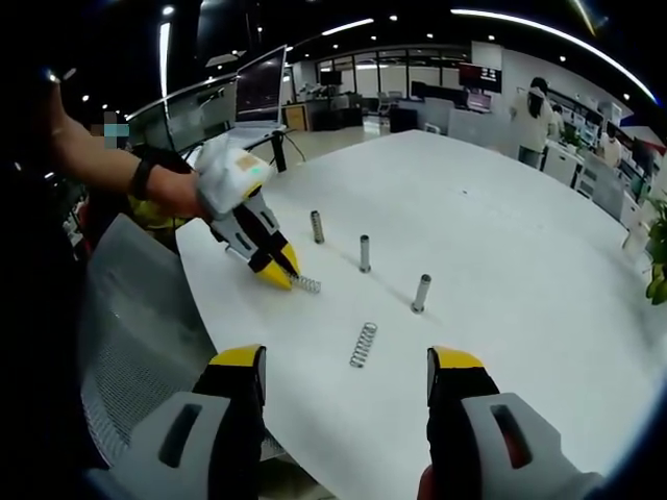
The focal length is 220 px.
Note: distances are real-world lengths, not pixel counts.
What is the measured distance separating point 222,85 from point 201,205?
20.292 feet

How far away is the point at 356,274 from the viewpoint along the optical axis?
1.019 ft

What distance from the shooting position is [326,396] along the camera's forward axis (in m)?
0.19

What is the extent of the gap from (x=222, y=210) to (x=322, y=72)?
5289 mm

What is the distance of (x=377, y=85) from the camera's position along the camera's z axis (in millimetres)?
4327

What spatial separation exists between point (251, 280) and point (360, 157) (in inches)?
21.54

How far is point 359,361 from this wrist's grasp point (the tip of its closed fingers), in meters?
0.10

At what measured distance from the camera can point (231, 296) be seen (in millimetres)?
297

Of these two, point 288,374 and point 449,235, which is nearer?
point 288,374

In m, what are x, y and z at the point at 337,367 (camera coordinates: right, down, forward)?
(-0.005, 0.121, 0.215)

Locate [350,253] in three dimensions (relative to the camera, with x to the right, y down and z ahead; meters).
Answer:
(0.014, -0.001, 0.343)

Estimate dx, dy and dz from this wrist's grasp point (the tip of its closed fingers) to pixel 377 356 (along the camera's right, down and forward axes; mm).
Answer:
(35, 50, 94)

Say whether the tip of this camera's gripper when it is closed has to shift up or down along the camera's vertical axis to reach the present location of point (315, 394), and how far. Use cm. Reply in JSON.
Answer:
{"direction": "down", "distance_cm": 8.2}

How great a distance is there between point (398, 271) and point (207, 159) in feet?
0.90

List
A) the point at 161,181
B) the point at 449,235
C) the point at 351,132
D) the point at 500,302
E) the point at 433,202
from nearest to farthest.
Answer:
the point at 161,181, the point at 500,302, the point at 449,235, the point at 433,202, the point at 351,132

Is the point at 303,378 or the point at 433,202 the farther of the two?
the point at 433,202

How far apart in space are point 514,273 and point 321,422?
344mm

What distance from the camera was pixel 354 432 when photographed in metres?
0.16

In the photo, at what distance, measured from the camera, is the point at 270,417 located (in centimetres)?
17.3

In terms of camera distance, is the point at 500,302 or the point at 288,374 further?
the point at 500,302

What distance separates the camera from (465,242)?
0.34 meters

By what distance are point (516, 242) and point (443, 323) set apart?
256 mm

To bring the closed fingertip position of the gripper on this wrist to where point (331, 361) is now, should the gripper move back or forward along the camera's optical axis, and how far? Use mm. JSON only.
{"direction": "forward", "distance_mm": 95}

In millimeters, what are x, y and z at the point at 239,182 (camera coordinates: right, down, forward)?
(-99, -69, 189)

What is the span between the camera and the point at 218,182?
0.604ft

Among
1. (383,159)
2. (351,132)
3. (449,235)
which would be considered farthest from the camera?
(351,132)

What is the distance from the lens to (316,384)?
0.20 meters
